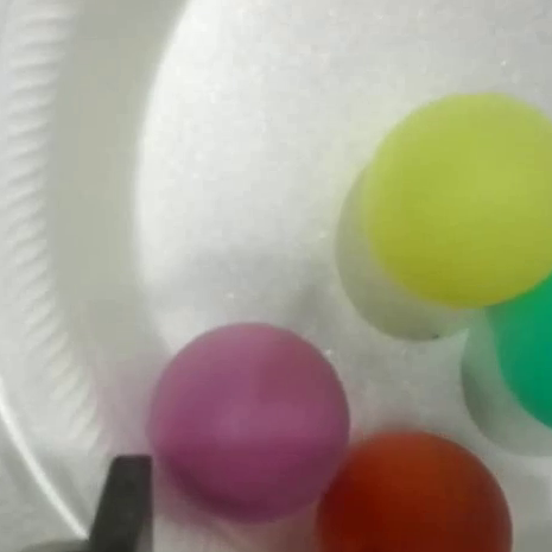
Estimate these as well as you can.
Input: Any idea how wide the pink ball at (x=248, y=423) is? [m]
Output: 0.038 meters.
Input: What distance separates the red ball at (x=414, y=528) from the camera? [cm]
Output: 16.4 centimeters.
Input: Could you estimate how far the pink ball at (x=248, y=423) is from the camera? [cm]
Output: 15.5 centimeters.
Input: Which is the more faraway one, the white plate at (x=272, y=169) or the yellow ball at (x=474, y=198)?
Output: The white plate.
